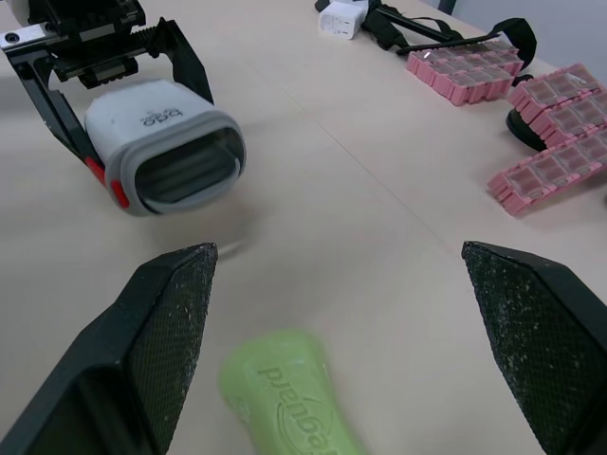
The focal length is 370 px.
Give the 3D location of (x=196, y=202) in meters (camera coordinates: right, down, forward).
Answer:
(-0.053, -0.013, 0.183)

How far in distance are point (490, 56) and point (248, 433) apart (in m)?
0.482

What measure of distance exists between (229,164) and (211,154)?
1.1 centimetres

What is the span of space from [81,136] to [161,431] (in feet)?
0.561

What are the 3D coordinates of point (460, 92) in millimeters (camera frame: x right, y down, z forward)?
(166, -145, 391)

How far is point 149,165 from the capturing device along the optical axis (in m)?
0.174

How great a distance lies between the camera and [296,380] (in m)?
0.155

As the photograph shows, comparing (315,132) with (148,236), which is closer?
(148,236)

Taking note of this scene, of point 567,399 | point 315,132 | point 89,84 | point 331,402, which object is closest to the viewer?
point 567,399

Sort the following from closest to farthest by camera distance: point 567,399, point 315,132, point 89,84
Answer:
point 567,399
point 89,84
point 315,132

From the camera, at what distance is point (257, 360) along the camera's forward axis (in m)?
0.160

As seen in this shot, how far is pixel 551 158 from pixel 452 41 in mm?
247

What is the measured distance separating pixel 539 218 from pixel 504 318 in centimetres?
24.4

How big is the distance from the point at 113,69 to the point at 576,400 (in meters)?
0.250

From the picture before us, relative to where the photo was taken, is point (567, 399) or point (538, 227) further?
point (538, 227)

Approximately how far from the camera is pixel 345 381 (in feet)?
0.585

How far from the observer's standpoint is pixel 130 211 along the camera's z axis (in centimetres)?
17.3

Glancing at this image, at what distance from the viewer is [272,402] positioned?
0.148 meters

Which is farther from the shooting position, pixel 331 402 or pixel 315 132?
pixel 315 132

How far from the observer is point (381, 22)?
484mm

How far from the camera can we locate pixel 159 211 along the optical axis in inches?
6.95

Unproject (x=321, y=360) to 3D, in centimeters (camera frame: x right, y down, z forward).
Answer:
(0.8, 6.0, 16.8)

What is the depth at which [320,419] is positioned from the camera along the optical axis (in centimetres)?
14.5
